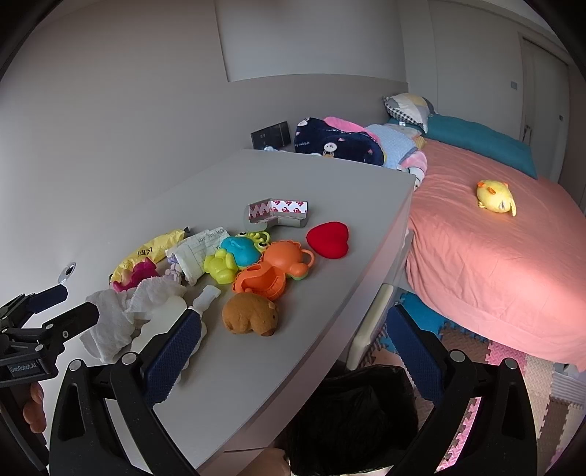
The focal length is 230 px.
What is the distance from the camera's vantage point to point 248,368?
0.529 ft

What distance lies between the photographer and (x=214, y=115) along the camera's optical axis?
1.667 ft

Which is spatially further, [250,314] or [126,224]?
[126,224]

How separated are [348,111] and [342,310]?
1181 millimetres

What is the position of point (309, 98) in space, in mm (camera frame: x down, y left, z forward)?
(-603, -66, 774)

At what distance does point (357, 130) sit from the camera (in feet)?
2.248

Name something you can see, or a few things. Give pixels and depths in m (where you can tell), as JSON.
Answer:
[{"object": "brown plush", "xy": [253, 315], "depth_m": 0.171}, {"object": "pink bed", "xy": [495, 256]}, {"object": "orange toy", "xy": [276, 272], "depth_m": 0.210}, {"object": "yellow plush", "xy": [496, 197]}, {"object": "black bin bag", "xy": [351, 413], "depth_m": 0.626}, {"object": "red heart", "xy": [327, 239], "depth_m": 0.236}]

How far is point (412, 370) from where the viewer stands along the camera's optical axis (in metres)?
0.073

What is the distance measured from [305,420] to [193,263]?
2.404 feet

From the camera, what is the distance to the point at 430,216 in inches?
27.96

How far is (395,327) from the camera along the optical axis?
0.094 metres

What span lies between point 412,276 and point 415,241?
16.5 centimetres

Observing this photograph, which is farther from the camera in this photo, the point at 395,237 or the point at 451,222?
the point at 451,222

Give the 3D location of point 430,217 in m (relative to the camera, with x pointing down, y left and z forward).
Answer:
(-0.105, -0.501, 0.708)

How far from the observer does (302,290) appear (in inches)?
8.50

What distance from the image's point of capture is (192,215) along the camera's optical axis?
0.357m

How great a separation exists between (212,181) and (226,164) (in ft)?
0.336

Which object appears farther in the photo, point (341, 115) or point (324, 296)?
point (341, 115)
